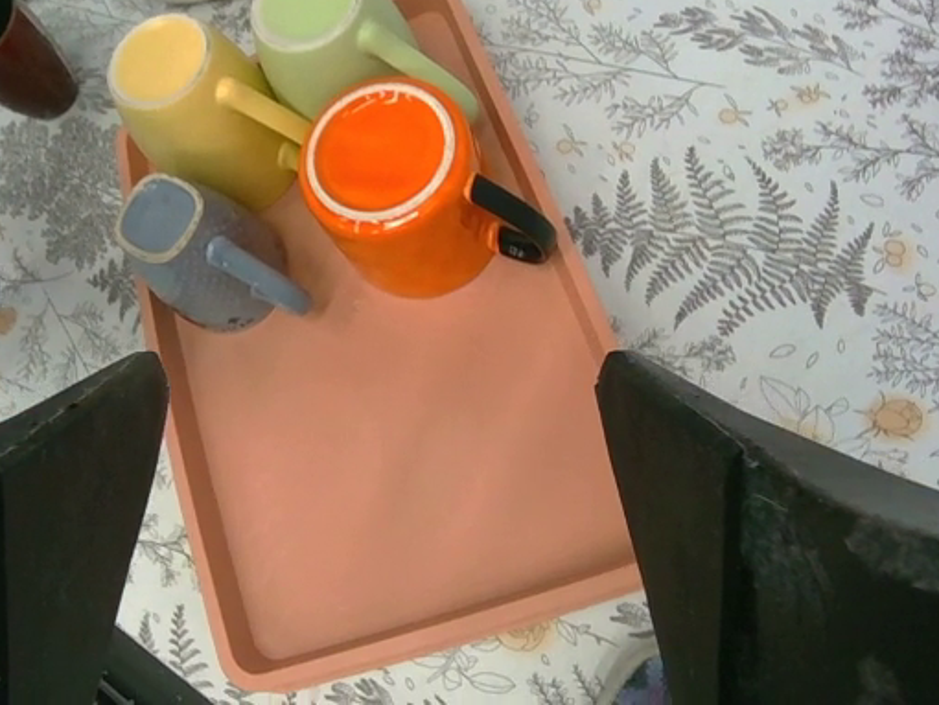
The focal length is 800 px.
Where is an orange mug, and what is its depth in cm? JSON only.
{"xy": [418, 218], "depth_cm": 34.7}
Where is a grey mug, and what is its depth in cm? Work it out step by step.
Pixel: (207, 253)
Opposite edges: (125, 203), (286, 310)
Size in pixels = sqrt((286 - 125)^2 + (310 - 203)^2) = 193 px
Actual size: about 9.3 cm
Depth = focal length * actual size / size in pixels = 800 * 9.3 / 193 = 38.5 cm
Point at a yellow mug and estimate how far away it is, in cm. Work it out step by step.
Pixel: (218, 135)
Opposite edges: (125, 36), (283, 193)
Size in pixels = sqrt((283 - 125)^2 + (193 - 36)^2) = 223 px
Actual size: about 11.8 cm
Depth = focal length * actual size / size in pixels = 800 * 11.8 / 223 = 42.3 cm
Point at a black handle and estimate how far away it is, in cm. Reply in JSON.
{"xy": [525, 240], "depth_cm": 39.7}
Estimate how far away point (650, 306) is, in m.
0.409
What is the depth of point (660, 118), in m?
0.442
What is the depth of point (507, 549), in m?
0.374
